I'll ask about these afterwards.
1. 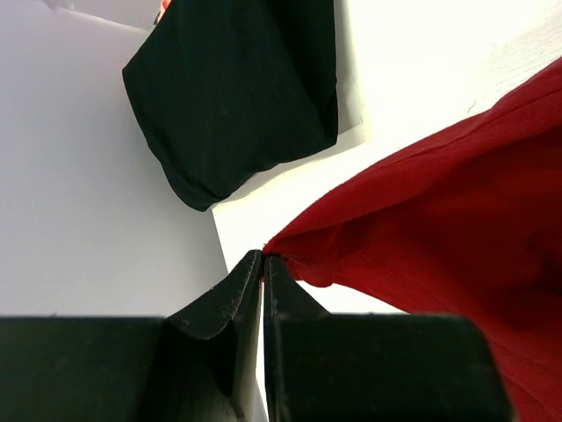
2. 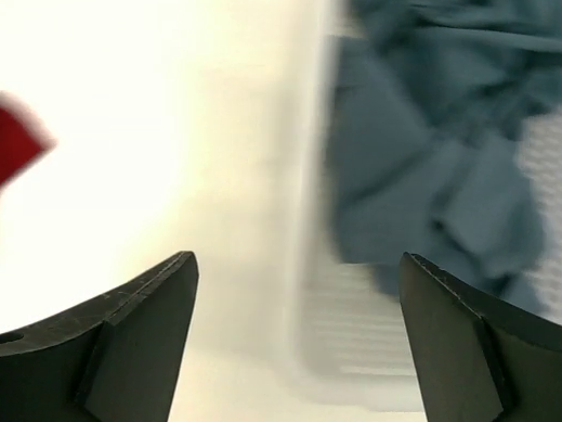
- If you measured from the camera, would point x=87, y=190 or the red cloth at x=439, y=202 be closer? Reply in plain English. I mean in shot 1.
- The nearer one is the red cloth at x=439, y=202.
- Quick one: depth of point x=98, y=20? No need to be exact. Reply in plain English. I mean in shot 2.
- Estimated at 30 cm.
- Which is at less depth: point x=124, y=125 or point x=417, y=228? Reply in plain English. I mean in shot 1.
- Point x=417, y=228 is the nearer one.
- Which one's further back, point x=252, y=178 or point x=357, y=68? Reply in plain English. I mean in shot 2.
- It's point x=252, y=178.
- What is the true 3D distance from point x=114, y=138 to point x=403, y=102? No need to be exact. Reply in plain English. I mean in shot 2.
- roughly 20 cm
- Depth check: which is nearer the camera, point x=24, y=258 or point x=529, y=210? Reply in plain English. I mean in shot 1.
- Should be point x=529, y=210.
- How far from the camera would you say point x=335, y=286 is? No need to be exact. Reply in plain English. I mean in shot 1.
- Depth: 35 cm.
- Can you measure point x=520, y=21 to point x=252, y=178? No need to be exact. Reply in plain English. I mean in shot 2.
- That's roughly 21 cm.
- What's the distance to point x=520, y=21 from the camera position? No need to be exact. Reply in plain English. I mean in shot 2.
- I'd say 27 cm.
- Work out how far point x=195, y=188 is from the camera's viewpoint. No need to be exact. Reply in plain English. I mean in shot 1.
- About 41 cm from the camera.
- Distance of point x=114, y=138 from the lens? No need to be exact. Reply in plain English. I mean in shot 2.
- Depth: 30 cm.
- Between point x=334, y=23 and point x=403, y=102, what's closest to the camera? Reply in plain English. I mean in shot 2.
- Point x=403, y=102, it seems.
